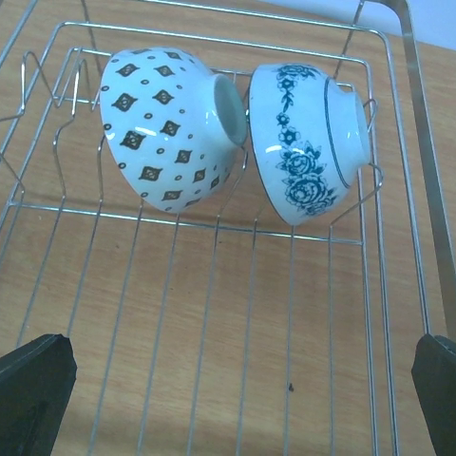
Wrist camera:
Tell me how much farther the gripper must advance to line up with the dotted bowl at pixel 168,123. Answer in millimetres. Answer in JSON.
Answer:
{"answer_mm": 147}
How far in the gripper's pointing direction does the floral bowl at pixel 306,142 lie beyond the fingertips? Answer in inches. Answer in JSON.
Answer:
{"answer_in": 5.8}
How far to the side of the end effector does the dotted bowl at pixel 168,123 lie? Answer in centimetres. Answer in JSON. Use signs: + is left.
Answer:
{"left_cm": 4.4}
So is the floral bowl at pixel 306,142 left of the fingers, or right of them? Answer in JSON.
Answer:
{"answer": "right"}
